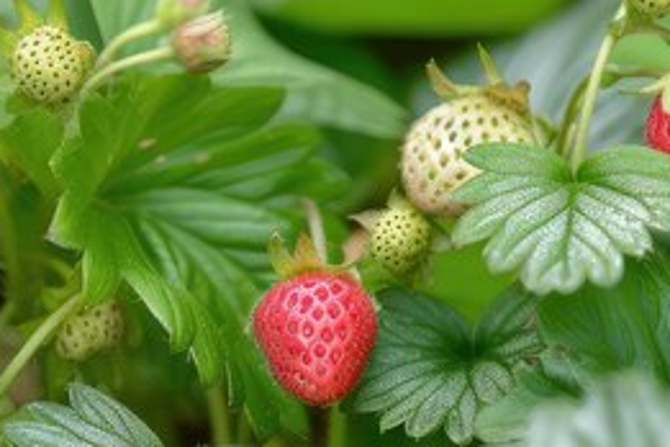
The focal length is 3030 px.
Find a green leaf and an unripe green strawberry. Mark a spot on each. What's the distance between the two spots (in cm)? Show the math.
Green leaf: pixel (188, 217), depth ≈ 39.1 cm
Unripe green strawberry: pixel (460, 137), depth ≈ 37.3 cm
Difference across the image ≈ 3.7 cm
Depth difference = 39.1 - 37.3 = 1.8 cm
Total distance = √(difference across the image² + depth difference²) = √(3.7² + 1.8²) = 4.1 cm
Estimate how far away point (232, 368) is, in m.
0.380
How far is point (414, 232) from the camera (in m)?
0.377
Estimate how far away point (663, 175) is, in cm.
35.6
